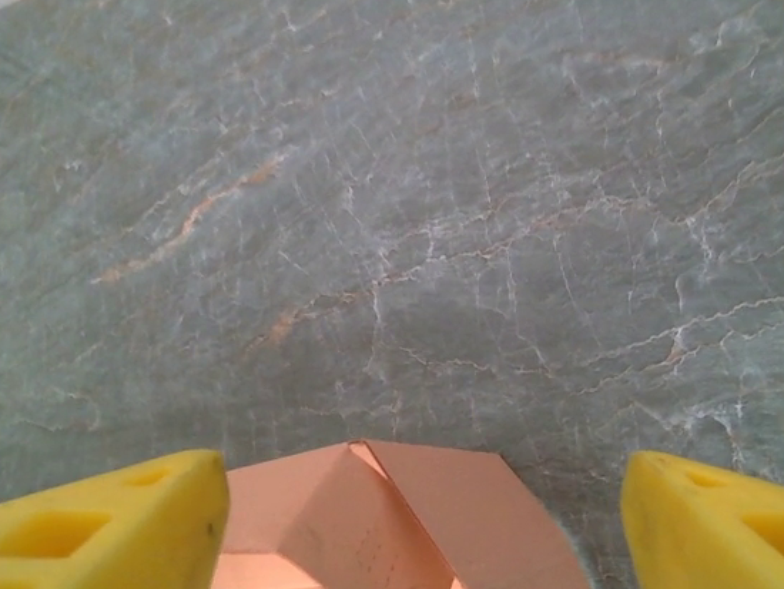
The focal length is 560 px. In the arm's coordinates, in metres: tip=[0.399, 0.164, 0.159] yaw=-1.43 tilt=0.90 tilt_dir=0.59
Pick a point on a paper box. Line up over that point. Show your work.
Paper box: at (358, 528)
Going straight down, the gripper lands at: (603, 466)
Gap right in the image ≈ -0.035 m
Gap up in the image ≈ -0.013 m
Image right, in the arm's axes = (cos(yaw), sin(yaw)) = (cos(-1.43), sin(-1.43)) = (0.140, -0.990)
Image up, in the arm's axes = (-sin(yaw), cos(yaw)) = (0.990, 0.140)
Move = gap right × image right + gap up × image up = -0.035 × (0.140, -0.990) + (-0.013) × (0.990, 0.140) = (-0.018, 0.033) m
New position = tip + move = (0.399, 0.164) + (-0.018, 0.033) = (0.381, 0.197) m
Length of the move = √((-0.018)² + 0.033²) = 0.038 m
Lined up before moving (within 0.02 m)? 0.038 ≥ 0.02, so no
